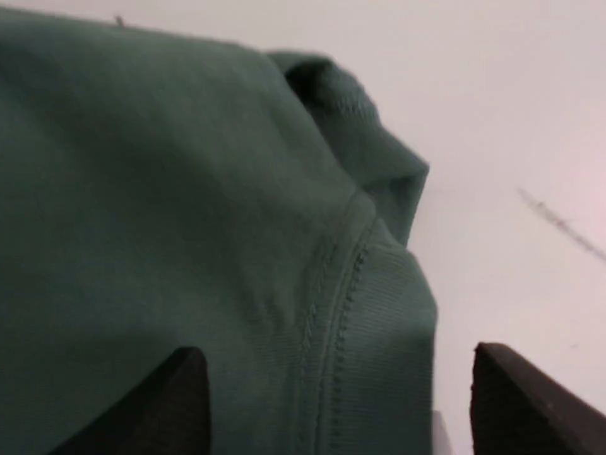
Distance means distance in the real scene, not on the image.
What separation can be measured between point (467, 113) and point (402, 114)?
0.016 meters

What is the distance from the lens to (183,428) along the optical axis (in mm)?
101

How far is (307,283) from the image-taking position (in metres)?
0.139

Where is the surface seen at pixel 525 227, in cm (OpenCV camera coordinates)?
(5.4, 0.0, 13.7)

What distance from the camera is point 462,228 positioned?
13.9 cm

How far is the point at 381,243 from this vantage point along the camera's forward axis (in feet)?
0.454

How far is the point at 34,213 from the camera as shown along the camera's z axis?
15.0 cm

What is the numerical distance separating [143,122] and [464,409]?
104mm

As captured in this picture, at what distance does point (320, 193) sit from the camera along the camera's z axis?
0.142 meters

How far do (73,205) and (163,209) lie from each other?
0.92 inches

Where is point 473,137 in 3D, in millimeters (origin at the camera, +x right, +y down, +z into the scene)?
(42, -22, 139)

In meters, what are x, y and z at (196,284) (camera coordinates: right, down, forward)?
(-0.027, 0.014, 0.143)

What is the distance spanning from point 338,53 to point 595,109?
6.4 cm

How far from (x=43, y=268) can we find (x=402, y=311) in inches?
3.59

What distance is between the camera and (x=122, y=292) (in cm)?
14.4

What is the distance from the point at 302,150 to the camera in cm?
14.3

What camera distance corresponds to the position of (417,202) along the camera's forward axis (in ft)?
0.462
